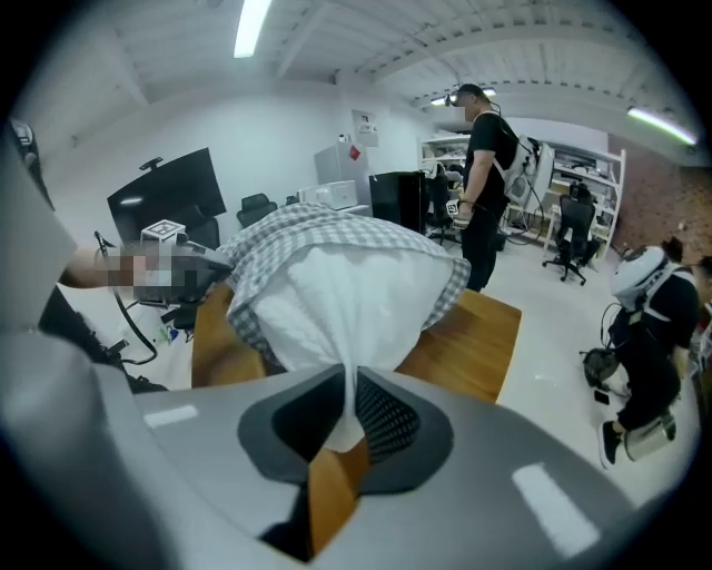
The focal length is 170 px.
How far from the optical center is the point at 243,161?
1.558 metres

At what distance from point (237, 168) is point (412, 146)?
127.08 inches

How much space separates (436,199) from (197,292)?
2.364 metres

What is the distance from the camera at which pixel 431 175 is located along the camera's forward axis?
1.713 meters

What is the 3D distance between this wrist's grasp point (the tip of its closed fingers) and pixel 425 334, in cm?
22.0

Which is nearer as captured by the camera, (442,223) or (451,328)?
(451,328)

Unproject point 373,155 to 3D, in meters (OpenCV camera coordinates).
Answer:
(0.294, -2.083, 2.348)

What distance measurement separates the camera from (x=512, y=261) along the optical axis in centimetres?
173.9

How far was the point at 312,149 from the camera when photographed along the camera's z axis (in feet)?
6.345

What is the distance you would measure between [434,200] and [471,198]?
53.75 inches

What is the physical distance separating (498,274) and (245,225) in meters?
2.927

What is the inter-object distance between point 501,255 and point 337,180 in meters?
2.376

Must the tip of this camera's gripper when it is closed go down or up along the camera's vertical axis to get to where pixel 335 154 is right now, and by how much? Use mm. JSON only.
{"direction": "up", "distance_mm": 1555}

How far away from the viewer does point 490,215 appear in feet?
2.599

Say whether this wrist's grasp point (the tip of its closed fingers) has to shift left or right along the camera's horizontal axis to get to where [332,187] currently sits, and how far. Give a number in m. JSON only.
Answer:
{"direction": "left", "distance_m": 0.193}

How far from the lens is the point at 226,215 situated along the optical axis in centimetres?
165.2

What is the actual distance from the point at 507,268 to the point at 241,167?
342.5cm

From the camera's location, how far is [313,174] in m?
2.077

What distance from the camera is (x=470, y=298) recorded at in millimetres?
329

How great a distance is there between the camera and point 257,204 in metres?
1.725

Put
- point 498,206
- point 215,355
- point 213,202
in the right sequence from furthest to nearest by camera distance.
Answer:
point 213,202 → point 498,206 → point 215,355

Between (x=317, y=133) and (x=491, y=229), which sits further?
(x=317, y=133)

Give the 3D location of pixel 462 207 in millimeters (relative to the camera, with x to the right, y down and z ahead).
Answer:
(572, -407, 771)

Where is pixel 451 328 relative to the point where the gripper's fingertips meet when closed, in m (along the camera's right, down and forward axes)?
(0.181, 0.029, 0.171)

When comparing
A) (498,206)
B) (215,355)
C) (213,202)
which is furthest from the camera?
(213,202)

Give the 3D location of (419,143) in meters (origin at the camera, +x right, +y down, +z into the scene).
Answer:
(1.408, -3.060, 2.913)
